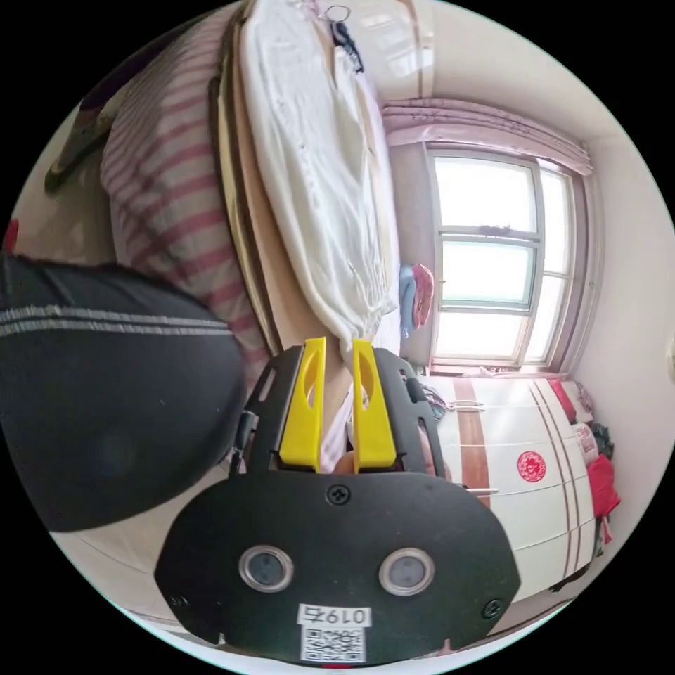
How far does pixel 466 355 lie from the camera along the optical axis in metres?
3.003

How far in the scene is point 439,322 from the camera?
2.663m

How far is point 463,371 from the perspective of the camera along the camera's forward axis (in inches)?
109.31

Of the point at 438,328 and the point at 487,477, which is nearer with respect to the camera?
the point at 487,477

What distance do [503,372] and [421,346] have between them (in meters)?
1.582

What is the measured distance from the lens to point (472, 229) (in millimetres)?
2018

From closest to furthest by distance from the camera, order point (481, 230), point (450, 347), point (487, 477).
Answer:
point (487, 477), point (481, 230), point (450, 347)

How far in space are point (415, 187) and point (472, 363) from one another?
9.101 ft

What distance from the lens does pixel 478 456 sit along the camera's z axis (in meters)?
1.558

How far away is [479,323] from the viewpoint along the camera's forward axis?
2.659m

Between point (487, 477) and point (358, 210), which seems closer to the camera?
point (358, 210)

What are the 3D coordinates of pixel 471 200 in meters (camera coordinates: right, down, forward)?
(1.750, -1.936, 1.835)

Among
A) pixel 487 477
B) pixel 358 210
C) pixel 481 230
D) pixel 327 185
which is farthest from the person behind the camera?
pixel 481 230

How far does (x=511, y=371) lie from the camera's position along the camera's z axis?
8.740 feet

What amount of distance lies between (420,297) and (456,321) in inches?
48.41

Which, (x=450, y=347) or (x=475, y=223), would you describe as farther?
(x=450, y=347)

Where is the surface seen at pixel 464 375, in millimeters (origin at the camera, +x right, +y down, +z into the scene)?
(1934, 424, 2685)

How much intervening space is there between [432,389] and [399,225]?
6.540 ft

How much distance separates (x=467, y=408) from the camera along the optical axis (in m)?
2.092

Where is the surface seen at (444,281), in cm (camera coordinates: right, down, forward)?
(144.0, -89.1, 239.1)

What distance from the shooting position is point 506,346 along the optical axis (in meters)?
2.721

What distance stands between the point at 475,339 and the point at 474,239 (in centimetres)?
157.6

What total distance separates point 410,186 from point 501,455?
314.4 centimetres
